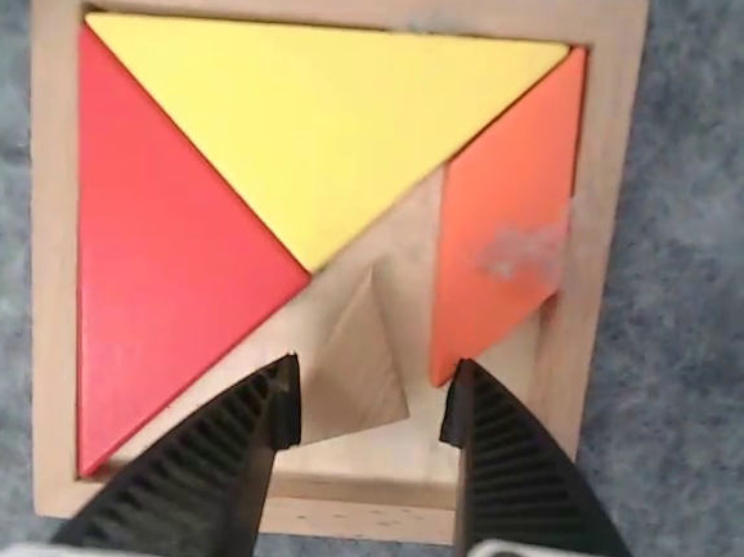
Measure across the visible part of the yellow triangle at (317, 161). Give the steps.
Real span ≈ 4.9 cm
Opposite edges: (310, 272), (327, 28)
Apparent span = √((327 - 310)² + (272 - 28)²) = 245 px
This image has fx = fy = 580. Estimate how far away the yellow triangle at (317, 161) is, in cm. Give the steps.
Depth = focal length × real span / apparent span = 580 × 4.9 / 245 = 11.6 cm
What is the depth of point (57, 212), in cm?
12.4
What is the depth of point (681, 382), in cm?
13.5
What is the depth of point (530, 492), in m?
0.088
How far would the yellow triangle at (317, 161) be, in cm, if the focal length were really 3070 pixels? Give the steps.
Depth = focal length × real span / apparent span = 3070 × 4.9 / 245 = 61.4 cm
